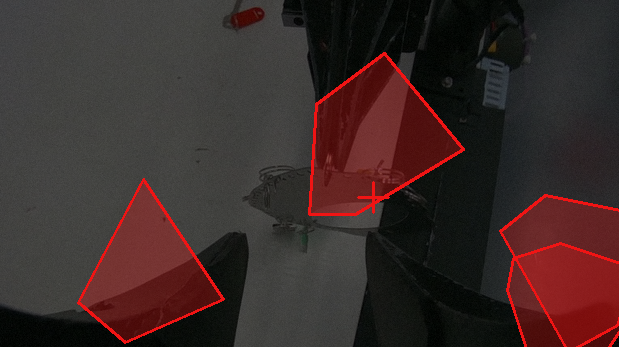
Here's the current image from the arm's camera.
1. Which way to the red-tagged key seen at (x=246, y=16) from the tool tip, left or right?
left
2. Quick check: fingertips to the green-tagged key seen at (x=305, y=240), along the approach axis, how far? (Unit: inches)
5.6
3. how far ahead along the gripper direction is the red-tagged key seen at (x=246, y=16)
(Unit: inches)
16.0
